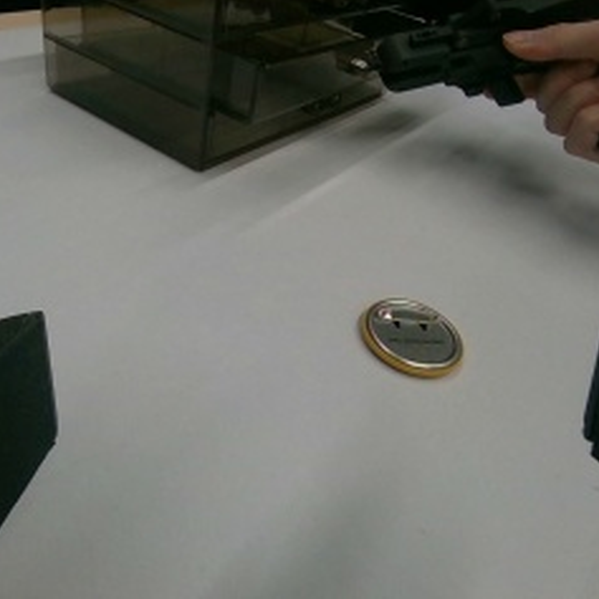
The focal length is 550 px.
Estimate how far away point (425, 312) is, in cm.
24.5
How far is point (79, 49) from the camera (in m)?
0.315
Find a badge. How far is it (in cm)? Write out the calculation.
Position in the image: (410, 337)
Endpoints: (377, 303), (446, 373)
Size in the image = √((446 − 377)² + (373 − 303)²) = 98 px
True size ≈ 4.2 cm
Depth = focal length × true size / size in the image = 550 × 4.2 / 98 = 23.6 cm
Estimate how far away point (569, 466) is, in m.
0.199
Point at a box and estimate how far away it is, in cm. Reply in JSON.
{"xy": [203, 69], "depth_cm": 27.5}
